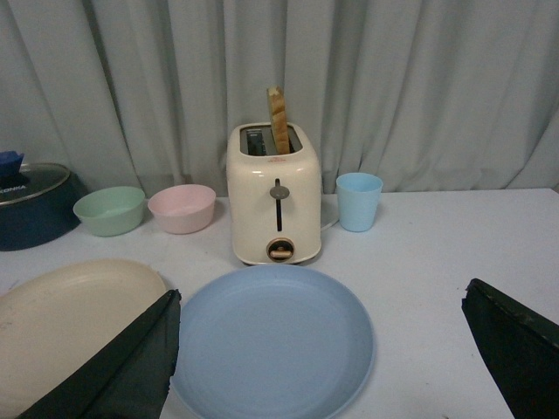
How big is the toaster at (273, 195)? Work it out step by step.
Physical size ≈ 19.6 cm
Edges: (272, 137), (275, 261)
Apparent size = √((275 − 272)² + (261 − 137)²) = 124 px
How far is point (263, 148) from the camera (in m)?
0.538
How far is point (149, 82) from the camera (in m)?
0.579
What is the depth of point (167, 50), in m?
0.569
